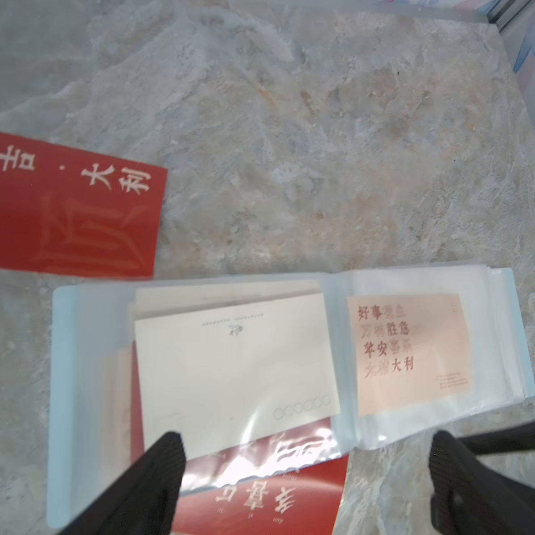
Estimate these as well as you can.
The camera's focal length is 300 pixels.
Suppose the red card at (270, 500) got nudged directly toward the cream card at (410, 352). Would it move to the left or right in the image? right
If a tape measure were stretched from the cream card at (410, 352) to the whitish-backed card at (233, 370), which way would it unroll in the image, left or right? left
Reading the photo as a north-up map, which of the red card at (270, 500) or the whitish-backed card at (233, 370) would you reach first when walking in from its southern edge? the red card
